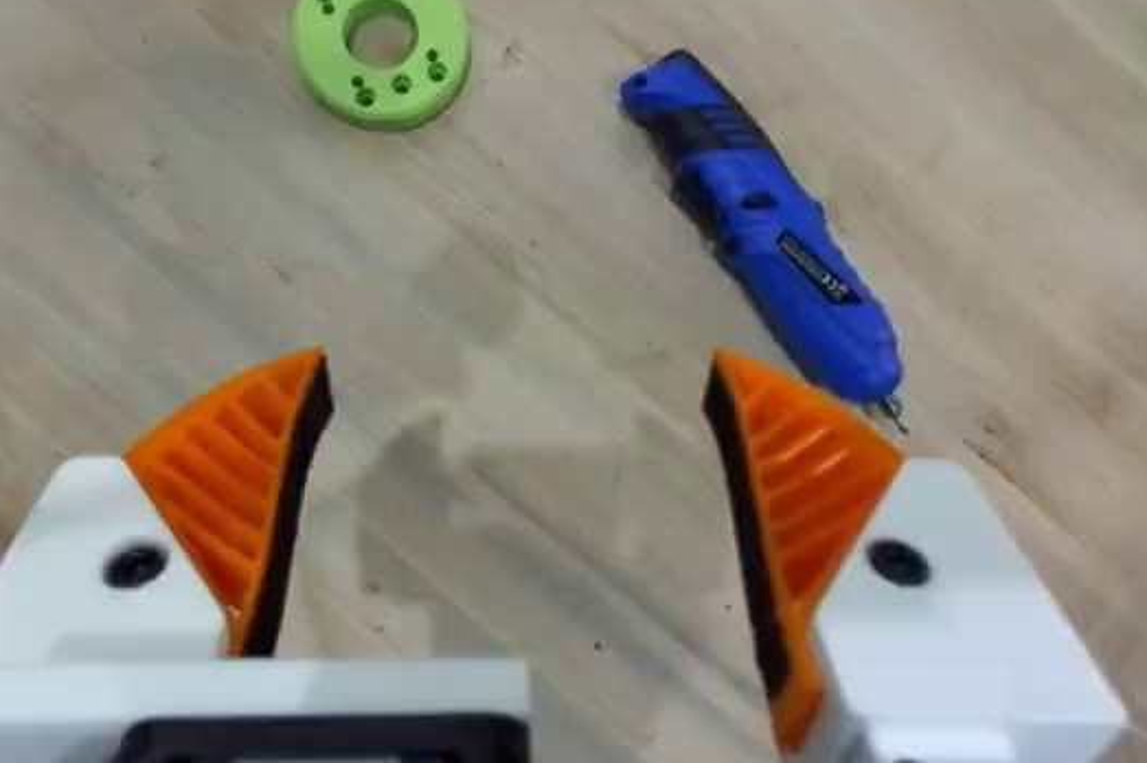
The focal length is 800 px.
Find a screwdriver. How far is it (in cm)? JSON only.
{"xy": [766, 224], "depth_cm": 38.9}
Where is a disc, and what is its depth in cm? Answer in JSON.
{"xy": [380, 44], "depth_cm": 42.0}
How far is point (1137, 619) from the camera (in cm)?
42.7
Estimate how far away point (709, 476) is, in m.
0.42
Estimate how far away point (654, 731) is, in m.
0.41
